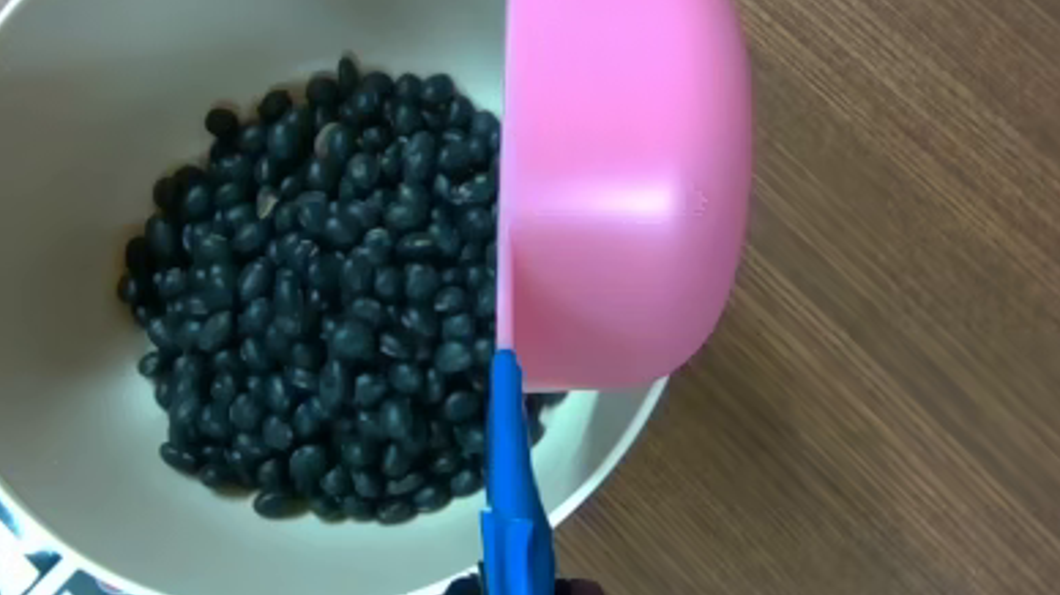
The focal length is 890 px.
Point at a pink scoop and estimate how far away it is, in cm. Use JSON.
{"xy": [626, 113], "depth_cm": 12.6}
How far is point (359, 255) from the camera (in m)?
0.221
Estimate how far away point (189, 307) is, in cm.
22.8
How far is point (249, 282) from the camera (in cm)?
22.6
